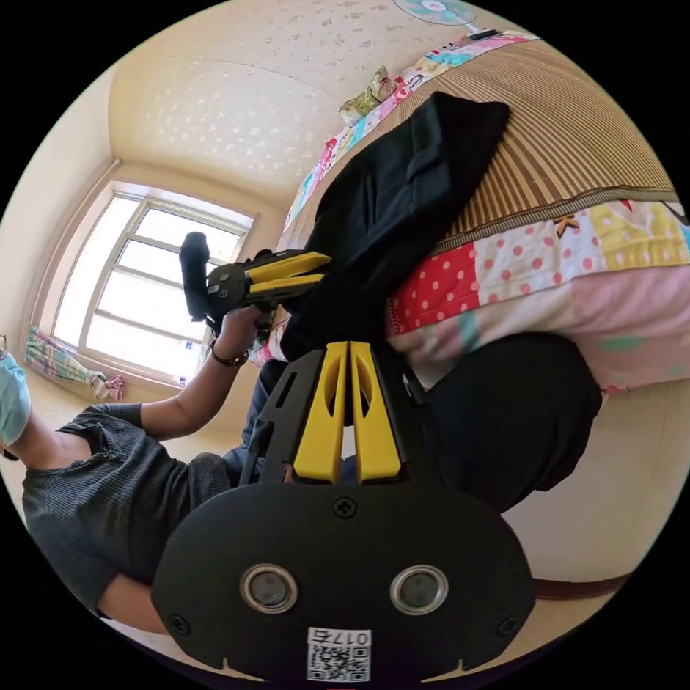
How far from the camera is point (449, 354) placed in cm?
18.2

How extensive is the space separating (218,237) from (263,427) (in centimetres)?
226.1

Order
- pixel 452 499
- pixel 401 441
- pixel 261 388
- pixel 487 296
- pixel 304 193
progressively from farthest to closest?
pixel 304 193 > pixel 261 388 > pixel 487 296 > pixel 401 441 > pixel 452 499

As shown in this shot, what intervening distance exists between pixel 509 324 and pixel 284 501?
0.168 m

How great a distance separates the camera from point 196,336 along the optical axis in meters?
1.473

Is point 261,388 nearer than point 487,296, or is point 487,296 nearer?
point 487,296

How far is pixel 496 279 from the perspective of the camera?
121 millimetres

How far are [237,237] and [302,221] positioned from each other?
138.4cm

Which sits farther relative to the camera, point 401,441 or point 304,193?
point 304,193

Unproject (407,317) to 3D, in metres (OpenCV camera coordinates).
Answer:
(0.063, -0.028, 0.201)

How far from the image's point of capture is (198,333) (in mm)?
1483

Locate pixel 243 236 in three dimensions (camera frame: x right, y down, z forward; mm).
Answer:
(-946, -1022, 1639)

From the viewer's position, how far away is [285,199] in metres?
1.640

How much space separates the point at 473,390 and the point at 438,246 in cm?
13.1

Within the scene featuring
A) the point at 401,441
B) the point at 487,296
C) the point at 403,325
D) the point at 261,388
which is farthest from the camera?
the point at 261,388

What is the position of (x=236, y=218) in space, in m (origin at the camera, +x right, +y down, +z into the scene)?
(-1.036, -1.214, 1.595)

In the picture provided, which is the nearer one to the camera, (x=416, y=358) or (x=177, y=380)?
(x=416, y=358)

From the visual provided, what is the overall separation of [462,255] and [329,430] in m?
0.166

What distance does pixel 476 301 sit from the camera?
0.449ft

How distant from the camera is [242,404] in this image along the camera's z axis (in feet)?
4.978

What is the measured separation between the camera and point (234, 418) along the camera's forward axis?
147.4cm

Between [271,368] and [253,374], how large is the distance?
3.637 ft

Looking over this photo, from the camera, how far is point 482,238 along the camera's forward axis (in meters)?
0.131
